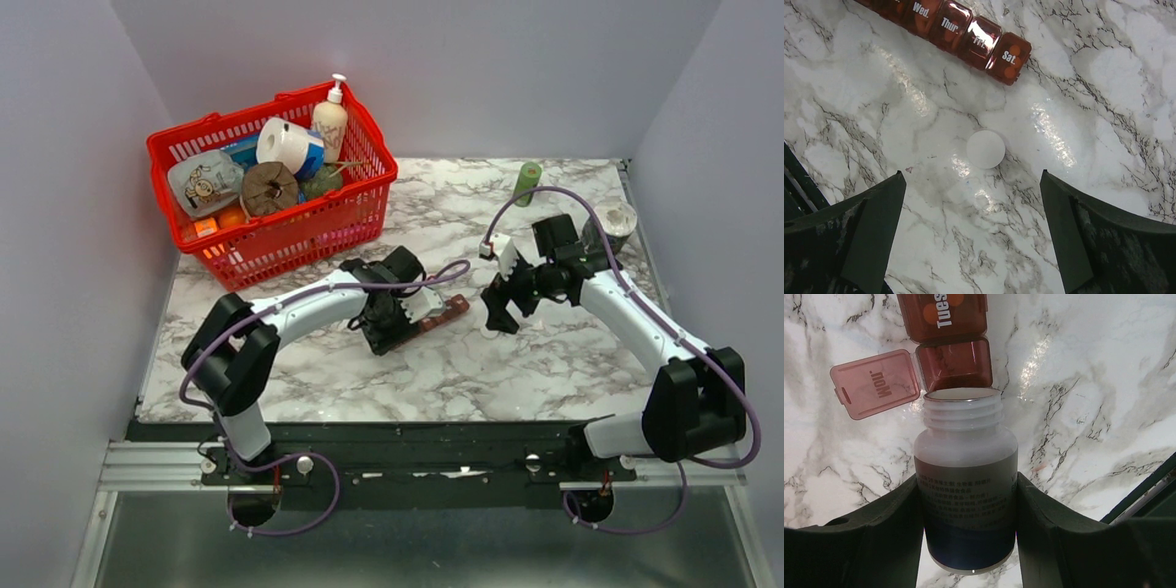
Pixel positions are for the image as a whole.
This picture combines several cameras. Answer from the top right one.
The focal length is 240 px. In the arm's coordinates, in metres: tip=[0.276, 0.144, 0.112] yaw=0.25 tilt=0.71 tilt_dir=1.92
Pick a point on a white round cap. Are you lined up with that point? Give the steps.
White round cap: at (985, 149)
Where the gripper would land, going straight down: (983, 153)
Error right in the picture ≈ 0.002 m
Error up in the picture ≈ 0.004 m
Picture right, in the arm's axes = (cos(yaw), sin(yaw)) = (cos(0.25), sin(0.25)) = (0.969, 0.247)
Picture up, in the arm's axes = (-sin(yaw), cos(yaw)) = (-0.247, 0.969)
Move = error right × picture right + error up × picture up = 0.002 × (0.969, 0.247) + 0.004 × (-0.247, 0.969) = (0.001, 0.004) m
Goal = tip + move = (0.276, 0.144) + (0.001, 0.004) = (0.277, 0.148) m
Length of the move = √(0.001² + 0.004²) = 0.004 m
Lined up (within 0.02 m)? 0.004 < 0.02, so yes
